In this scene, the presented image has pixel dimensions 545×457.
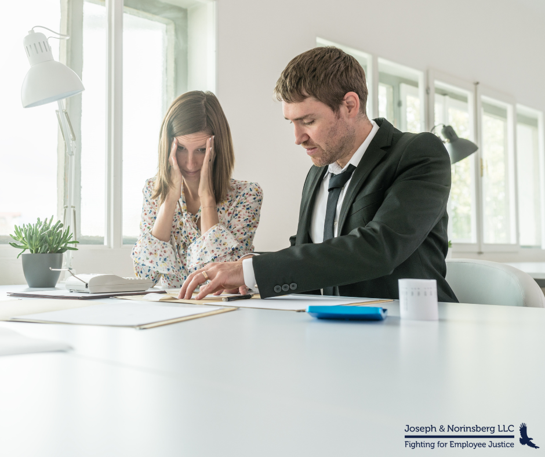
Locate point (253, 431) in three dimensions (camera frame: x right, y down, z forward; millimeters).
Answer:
(-11, 119, 276)

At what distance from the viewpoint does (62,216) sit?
6.89ft

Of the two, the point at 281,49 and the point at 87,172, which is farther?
the point at 281,49

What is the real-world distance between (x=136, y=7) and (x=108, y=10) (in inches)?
7.9

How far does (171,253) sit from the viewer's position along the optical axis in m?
1.70

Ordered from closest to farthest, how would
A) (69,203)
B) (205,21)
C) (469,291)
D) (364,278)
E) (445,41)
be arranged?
(364,278) < (469,291) < (69,203) < (205,21) < (445,41)

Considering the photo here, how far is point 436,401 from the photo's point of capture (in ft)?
1.04

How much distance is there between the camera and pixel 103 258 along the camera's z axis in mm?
2139

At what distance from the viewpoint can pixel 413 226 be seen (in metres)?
1.16

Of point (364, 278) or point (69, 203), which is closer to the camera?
point (364, 278)

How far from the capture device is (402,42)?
3.69 meters

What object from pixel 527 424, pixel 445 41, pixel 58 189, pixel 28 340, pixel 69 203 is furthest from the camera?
pixel 445 41

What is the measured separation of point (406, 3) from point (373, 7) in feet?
1.43

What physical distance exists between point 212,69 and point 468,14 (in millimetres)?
2886

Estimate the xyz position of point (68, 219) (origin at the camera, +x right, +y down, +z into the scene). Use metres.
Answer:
(-0.79, -0.03, 1.82)

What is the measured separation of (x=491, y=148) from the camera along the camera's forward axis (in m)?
4.55

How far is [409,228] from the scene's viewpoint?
116 centimetres

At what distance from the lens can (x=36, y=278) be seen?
1.51 m

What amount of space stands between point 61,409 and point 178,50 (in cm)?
265

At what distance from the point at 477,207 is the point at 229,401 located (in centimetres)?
437

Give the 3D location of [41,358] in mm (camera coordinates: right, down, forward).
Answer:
(-226, 127, 459)

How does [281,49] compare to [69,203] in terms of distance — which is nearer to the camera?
[69,203]

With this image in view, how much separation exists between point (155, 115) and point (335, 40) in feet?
4.72
